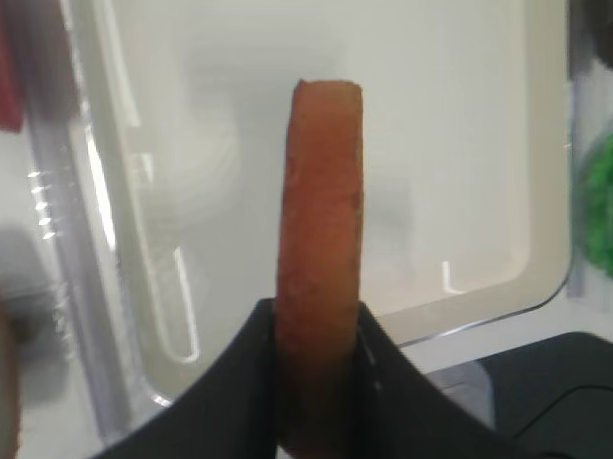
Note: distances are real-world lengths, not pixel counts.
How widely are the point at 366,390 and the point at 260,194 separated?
0.189 m

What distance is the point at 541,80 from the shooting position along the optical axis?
0.280 m

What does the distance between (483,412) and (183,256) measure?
0.217 m

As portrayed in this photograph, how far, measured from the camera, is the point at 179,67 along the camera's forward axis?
24.0 centimetres

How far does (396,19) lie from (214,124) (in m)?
0.114

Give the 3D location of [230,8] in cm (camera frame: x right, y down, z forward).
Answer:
(-3.8, -11.0, 23.9)

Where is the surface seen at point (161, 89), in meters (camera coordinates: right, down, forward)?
(-0.072, -0.069, 0.240)

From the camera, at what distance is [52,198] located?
239 mm

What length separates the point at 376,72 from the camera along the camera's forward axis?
26.4cm

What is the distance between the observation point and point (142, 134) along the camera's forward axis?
24.2cm

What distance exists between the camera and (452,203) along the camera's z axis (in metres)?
0.292

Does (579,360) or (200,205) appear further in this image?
(579,360)

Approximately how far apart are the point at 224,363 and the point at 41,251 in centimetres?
19.4

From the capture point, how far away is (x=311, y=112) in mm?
94

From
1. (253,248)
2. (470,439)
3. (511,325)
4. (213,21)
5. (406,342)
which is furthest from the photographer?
(511,325)

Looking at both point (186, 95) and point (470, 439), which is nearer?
point (470, 439)

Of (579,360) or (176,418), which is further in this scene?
(579,360)

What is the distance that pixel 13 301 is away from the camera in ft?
0.797

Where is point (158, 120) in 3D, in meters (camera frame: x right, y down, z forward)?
(-0.074, -0.055, 0.243)

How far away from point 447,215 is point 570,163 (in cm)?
7.4

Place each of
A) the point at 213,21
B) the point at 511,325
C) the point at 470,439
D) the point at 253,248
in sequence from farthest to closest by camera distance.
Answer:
the point at 511,325, the point at 253,248, the point at 213,21, the point at 470,439

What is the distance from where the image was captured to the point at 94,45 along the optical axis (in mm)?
229

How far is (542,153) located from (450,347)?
13.0cm
